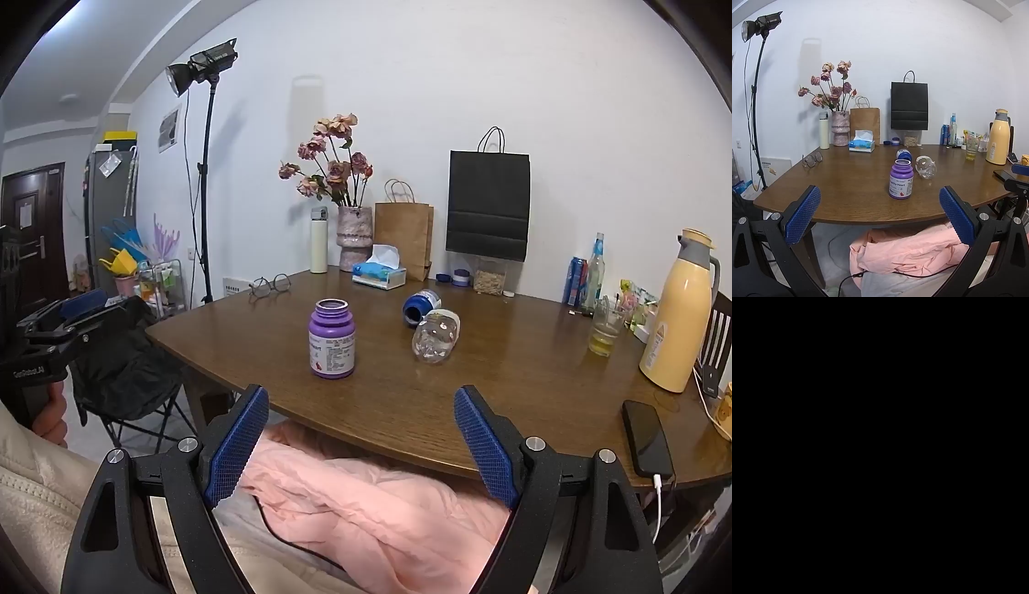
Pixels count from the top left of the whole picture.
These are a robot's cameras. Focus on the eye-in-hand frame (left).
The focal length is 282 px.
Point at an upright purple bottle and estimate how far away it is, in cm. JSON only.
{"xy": [332, 340], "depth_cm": 35.4}
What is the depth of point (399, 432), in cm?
28.1
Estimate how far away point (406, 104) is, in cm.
82.3
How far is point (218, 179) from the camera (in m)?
1.329
